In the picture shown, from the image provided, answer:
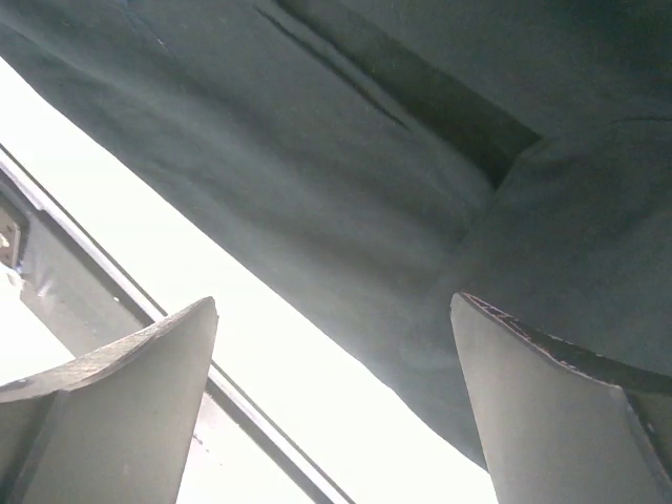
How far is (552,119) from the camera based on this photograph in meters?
0.145

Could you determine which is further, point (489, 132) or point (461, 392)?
point (461, 392)

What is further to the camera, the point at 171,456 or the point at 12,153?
the point at 12,153

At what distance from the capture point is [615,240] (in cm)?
15.3

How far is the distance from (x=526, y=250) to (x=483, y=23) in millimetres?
88

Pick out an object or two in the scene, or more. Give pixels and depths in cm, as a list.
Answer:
- black cloth (347, 158): 18.8 cm

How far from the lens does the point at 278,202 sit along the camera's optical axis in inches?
8.50

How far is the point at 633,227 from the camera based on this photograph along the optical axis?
0.148 m

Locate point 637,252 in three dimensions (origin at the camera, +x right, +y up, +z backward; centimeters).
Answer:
(11.2, 0.2, -15.1)

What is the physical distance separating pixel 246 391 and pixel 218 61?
0.222 m

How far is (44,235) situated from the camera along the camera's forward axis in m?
0.339

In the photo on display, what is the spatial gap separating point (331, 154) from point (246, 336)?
144mm

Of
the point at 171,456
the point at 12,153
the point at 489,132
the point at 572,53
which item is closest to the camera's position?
the point at 171,456

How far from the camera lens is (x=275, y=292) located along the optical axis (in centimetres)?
24.4

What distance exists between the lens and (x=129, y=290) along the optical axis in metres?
0.319

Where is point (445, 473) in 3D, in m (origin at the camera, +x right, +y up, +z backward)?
(0.065, -0.129, -0.244)

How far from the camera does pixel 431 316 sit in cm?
20.3
